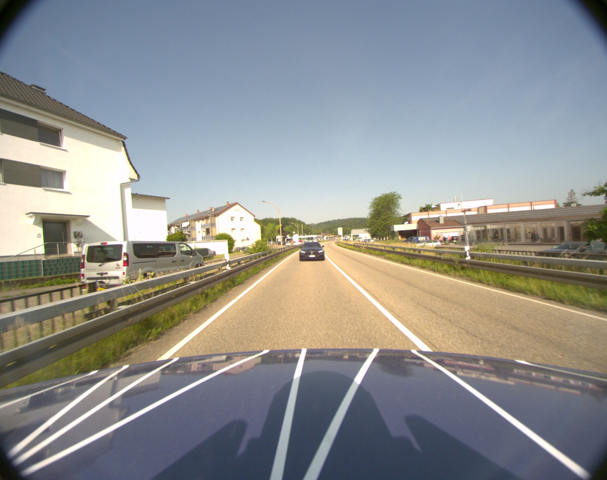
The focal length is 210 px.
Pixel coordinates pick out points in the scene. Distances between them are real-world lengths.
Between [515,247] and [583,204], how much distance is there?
37000 mm

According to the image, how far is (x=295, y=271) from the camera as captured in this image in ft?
38.1

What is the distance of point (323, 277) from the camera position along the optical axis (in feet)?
30.4

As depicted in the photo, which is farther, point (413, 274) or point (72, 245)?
point (72, 245)

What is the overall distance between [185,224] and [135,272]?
51.6m

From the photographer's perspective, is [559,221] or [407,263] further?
[559,221]

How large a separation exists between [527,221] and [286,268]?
5346cm

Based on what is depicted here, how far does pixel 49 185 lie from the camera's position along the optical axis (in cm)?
1363

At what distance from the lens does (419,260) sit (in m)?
11.4

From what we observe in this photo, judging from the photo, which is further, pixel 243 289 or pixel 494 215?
pixel 494 215

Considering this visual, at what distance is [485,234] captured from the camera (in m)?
43.7

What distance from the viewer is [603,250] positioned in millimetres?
13881

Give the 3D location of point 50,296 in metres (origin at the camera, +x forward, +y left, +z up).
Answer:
(9.04, 10.79, -2.29)

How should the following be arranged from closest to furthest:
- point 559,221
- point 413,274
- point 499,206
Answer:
1. point 413,274
2. point 559,221
3. point 499,206

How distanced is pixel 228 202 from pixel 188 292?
167 ft

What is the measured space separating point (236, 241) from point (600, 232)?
160 feet

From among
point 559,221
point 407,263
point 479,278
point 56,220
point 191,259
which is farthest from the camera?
point 559,221

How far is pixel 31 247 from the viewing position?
1252 centimetres

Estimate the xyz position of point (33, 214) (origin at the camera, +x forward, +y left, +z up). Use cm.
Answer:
(1266, 1611, 167)

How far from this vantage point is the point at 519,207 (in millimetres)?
60626

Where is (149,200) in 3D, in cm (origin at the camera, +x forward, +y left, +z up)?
(3592, 2619, 708)

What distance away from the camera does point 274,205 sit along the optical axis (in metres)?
26.1

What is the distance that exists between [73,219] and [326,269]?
16874 millimetres
